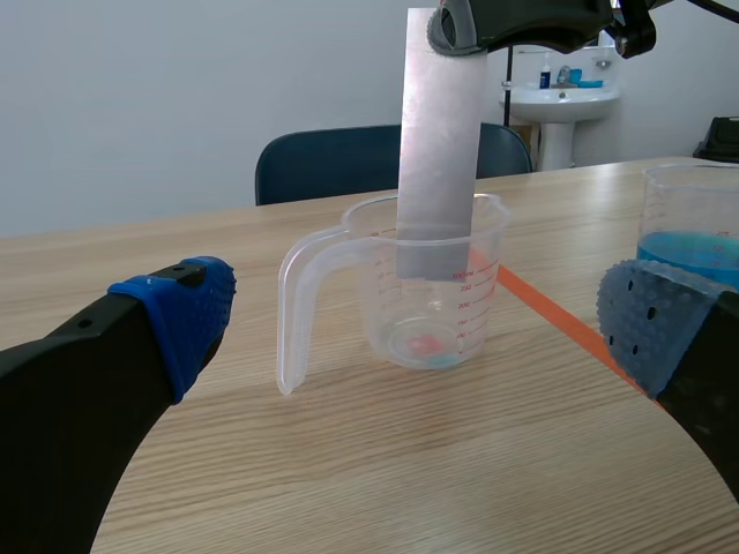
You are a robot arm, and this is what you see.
Query: closer to camera: the surface at column 478, row 289 or the surface at column 112, row 395?
Result: the surface at column 112, row 395
Query: what depth is the surface at column 241, row 178 at
Use inches.
Result: 51.0 inches
Query: i need the depth for the surface at column 514, row 36
Use inches.
Result: 8.9 inches
Query: Work out how far the surface at column 245, row 380 is from the camera's viewpoint. Use inches.
Result: 10.6 inches
Query: distance camera the surface at column 440, row 229
Use inches.
Result: 9.6 inches
Query: What's the camera depth reading for the surface at column 245, row 45 in inches?
Result: 45.7 inches
